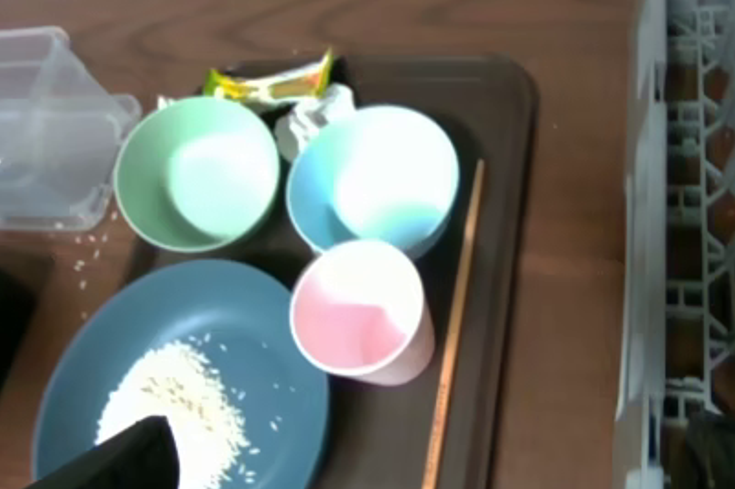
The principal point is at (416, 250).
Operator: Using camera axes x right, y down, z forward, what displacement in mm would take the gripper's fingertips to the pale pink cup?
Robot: (-36, 17, 304)
